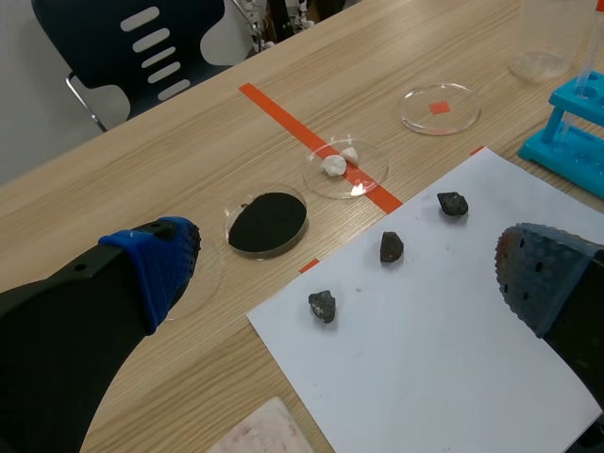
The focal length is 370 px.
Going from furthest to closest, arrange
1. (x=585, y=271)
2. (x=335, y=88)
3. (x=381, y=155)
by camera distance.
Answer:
(x=335, y=88) → (x=381, y=155) → (x=585, y=271)

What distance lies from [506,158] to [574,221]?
3.62 inches

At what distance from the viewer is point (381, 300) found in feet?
1.005

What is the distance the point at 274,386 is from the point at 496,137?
0.338 metres

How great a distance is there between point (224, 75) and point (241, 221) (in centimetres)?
30.4

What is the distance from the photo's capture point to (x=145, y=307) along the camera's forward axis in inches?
3.67

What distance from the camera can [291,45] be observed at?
58.9 cm

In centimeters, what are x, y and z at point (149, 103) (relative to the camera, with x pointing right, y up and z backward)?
(-46.4, 38.8, -109.8)

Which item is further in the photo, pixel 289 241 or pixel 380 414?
pixel 289 241

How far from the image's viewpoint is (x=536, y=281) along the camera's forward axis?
0.092 metres

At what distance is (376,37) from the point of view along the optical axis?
1.838ft

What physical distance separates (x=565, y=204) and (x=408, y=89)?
235mm

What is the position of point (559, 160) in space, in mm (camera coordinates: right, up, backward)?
(239, 68, -346)

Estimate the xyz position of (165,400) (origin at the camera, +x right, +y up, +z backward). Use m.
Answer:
(-0.109, -0.130, -0.287)

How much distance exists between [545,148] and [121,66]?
1019 mm

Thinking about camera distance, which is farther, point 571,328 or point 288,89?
point 288,89

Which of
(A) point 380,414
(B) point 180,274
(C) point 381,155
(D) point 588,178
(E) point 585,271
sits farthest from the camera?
(C) point 381,155

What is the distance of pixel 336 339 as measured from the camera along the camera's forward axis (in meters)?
0.293

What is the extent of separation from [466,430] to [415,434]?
0.033m

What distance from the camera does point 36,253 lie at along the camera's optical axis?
16.07 inches

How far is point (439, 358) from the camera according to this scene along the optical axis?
0.893 ft

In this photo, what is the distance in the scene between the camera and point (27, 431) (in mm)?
61
